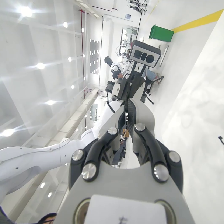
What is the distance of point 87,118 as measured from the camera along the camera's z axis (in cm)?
717.2

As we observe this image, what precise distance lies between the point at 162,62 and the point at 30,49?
4.661 meters

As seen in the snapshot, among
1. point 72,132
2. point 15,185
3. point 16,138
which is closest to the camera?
point 15,185

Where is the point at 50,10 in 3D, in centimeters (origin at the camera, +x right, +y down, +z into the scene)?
(-247.1, -413.4, 392.2)

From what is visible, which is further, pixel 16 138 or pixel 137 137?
pixel 16 138

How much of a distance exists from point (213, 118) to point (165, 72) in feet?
6.923

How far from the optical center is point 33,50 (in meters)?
3.872

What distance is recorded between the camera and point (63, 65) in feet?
17.010

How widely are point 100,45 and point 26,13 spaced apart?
159.36 inches

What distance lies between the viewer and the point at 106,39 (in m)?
6.360

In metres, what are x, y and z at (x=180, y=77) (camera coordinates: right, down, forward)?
(1.118, -0.562, 1.352)

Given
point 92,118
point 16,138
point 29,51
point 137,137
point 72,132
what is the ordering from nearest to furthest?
point 137,137 → point 29,51 → point 16,138 → point 72,132 → point 92,118

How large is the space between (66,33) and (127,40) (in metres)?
3.715

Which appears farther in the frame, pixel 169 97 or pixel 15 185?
pixel 169 97

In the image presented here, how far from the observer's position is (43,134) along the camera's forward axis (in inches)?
207.31

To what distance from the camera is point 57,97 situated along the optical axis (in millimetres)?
5367

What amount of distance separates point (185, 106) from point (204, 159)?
0.157 metres

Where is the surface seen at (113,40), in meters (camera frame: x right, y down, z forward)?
(0.097, -5.059, 6.295)

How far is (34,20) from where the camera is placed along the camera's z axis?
11.816ft

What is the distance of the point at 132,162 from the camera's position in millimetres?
3215

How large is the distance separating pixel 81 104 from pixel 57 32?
13.246 feet

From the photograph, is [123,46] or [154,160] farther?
[123,46]

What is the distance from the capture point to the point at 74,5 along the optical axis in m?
4.877
